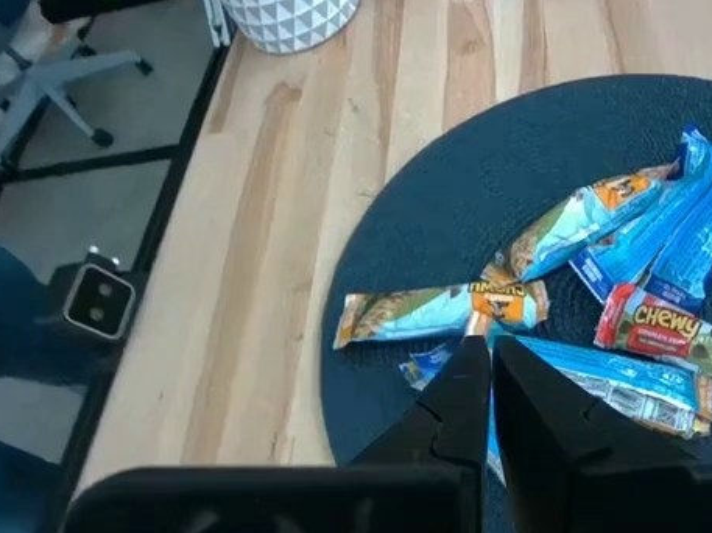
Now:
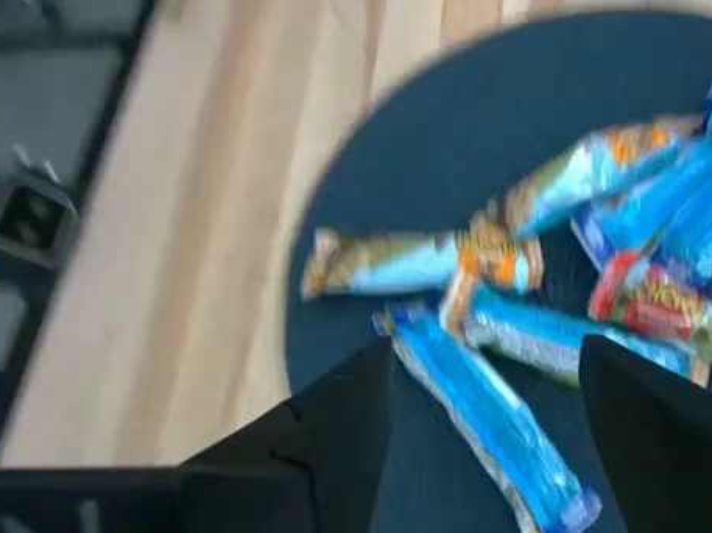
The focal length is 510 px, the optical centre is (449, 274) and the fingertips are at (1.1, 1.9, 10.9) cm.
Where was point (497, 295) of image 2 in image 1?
[509, 331]
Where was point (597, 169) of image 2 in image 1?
[589, 214]
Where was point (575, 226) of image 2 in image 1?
[575, 266]
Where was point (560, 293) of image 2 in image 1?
[567, 327]
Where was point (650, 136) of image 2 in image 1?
[633, 181]
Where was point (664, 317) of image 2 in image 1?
[663, 337]
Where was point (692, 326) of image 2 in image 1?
[689, 343]
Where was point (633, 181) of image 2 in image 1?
[622, 222]
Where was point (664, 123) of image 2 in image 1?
[644, 170]
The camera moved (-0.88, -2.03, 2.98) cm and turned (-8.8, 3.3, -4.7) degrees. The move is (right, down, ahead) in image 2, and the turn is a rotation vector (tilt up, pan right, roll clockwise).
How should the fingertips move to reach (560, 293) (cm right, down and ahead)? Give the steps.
In image 1: (567, 327)
Lens distortion: small
With the camera's turn undone = (567, 327) rotated by (8.8, -3.3, 4.7) degrees = (534, 257)
Parallax in y = 257 − 293 = -36 px
Pixels from centre = 257 − 274 = -17 px
Depth = (focal length × move down − pixels from centre × move ahead) / parallax = (510 × (-2.03) − (-17) × 2.98) / (-36) = (-1035.3 − (-50.66)) / (-36) = -984.64 / (-36) = 27.4 cm
Right of the camera = (x − centre x) × depth / focal length = (560 − 449) × 27.4 / 510 = 6.0 cm
Down from the camera = (y − centre y) × depth / focal length = (293 − 274) × 27.4 / 510 = 1.0 cm
From the fingertips = (right, down, depth) − fingertips = (6.0, 1.0, 27.4) − (1.1, 1.9, 10.9) = (4.9, -0.9, 16.5) cm
Is that point where the fingertips would close? no
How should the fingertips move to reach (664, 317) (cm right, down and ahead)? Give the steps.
In image 1: (663, 337)
Lens distortion: small
With the camera's turn undone = (663, 337) rotated by (8.8, -3.3, 4.7) degrees = (625, 273)
Parallax in y = 273 − 317 = -44 px
Pixels from centre = 273 − 274 = -1 px
Depth = (focal length × move down − pixels from centre × move ahead) / parallax = (510 × (-2.03) − (-1) × 2.98) / (-44) = (-1035.3 − (-2.98)) / (-44) = -1032.32 / (-44) = 23.5 cm
Right of the camera = (x − centre x) × depth / focal length = (664 − 449) × 23.5 / 510 = 9.9 cm
Down from the camera = (y − centre y) × depth / focal length = (317 − 274) × 23.5 / 510 = 2.0 cm
From the fingertips = (right, down, depth) − fingertips = (9.9, 2.0, 23.5) − (1.1, 1.9, 10.9) = (8.8, 0.1, 12.6) cm
Is that point where the fingertips would close? no
